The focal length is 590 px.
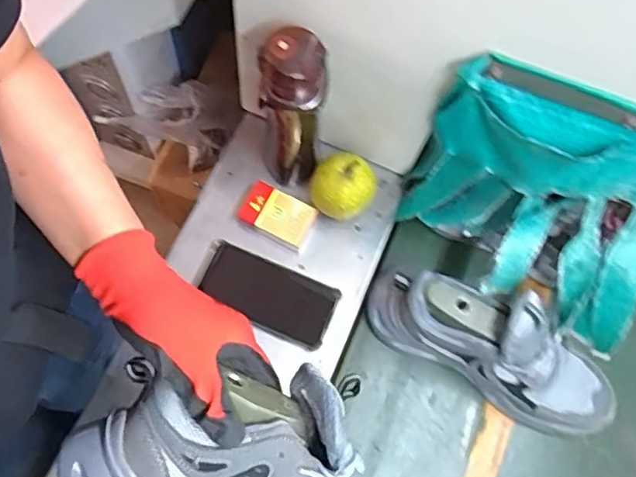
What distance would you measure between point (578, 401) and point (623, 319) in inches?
4.39

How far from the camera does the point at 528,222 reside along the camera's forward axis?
0.652m

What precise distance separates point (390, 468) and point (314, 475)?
317mm

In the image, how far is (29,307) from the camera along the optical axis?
16.68 inches

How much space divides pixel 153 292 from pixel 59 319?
0.126m

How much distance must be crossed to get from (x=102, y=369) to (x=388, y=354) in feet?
1.131

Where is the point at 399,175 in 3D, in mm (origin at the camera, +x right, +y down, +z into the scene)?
(106, -85, 780)

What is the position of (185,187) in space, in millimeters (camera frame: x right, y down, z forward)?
(-253, -99, 1094)

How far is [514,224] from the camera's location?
0.652 metres

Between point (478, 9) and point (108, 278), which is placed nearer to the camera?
point (108, 278)

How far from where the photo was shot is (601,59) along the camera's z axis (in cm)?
48.0

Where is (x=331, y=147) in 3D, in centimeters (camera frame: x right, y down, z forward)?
(1.7, -12.3, 78.1)

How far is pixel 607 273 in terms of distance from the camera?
63.8 centimetres

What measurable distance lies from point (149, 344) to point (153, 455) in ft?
0.262

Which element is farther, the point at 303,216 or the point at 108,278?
the point at 303,216

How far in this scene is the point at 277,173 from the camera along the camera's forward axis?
75.8cm

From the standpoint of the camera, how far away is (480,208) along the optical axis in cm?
68.8

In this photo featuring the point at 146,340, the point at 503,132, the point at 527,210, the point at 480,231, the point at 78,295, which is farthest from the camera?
the point at 480,231

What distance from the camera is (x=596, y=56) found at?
1.574 feet

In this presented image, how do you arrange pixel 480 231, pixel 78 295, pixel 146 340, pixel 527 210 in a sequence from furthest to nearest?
pixel 480 231 → pixel 527 210 → pixel 78 295 → pixel 146 340

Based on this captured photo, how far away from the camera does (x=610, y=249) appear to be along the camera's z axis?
63.4 centimetres

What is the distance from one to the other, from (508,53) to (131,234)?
366mm

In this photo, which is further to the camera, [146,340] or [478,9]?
[478,9]
